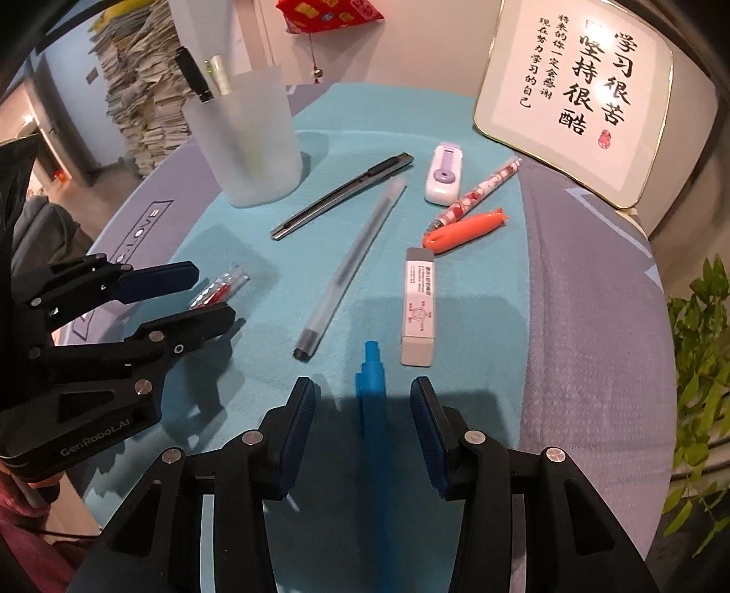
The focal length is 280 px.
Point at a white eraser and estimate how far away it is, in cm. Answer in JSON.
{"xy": [419, 309], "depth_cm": 13.5}
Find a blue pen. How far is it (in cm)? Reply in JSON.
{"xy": [371, 377], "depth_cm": 12.1}
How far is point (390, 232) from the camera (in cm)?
17.3
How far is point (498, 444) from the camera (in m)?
0.070
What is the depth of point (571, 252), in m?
0.157
